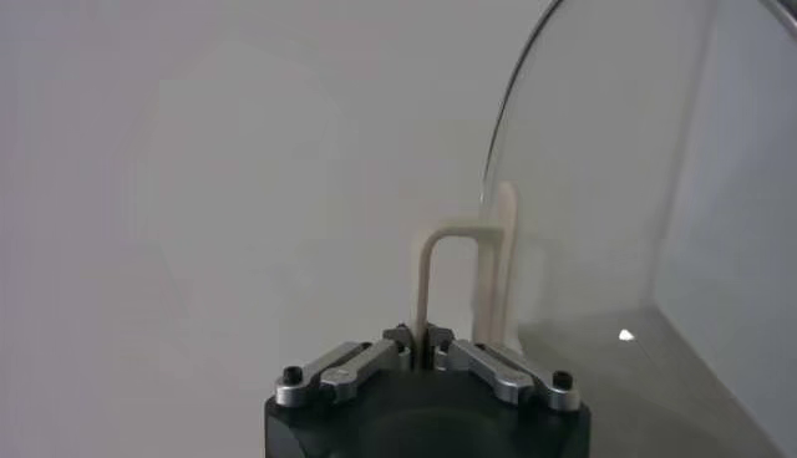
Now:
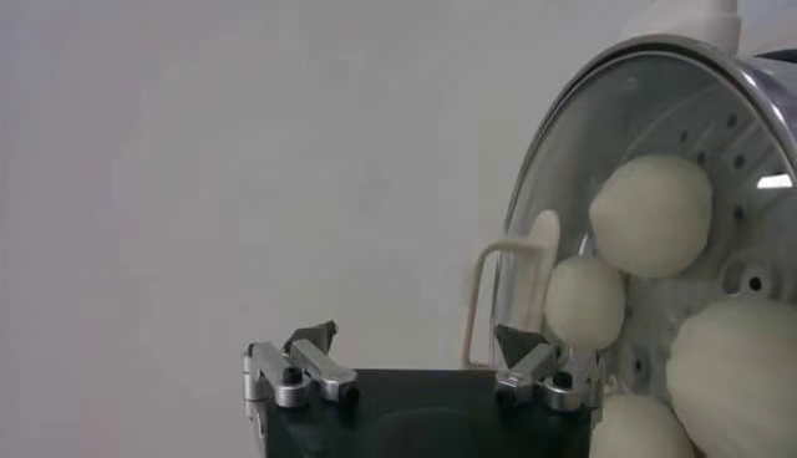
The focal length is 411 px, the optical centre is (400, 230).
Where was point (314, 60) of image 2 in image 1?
out of view
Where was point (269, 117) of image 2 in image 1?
out of view
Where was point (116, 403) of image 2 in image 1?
[171, 113]
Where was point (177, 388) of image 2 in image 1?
[223, 85]
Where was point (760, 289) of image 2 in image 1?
out of view
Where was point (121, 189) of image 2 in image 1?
out of view
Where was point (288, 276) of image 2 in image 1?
out of view
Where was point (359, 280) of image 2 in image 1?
out of view
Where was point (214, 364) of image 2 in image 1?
[252, 47]
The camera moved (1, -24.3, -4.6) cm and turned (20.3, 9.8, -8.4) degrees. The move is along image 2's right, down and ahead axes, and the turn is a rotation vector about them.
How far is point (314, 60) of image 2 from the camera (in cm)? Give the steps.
Same point in image 1: out of view, so can't triangulate
Depth by eye ~ 48.4 cm
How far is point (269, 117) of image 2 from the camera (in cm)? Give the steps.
Same point in image 1: out of view, so can't triangulate
Depth by eye ~ 48.8 cm
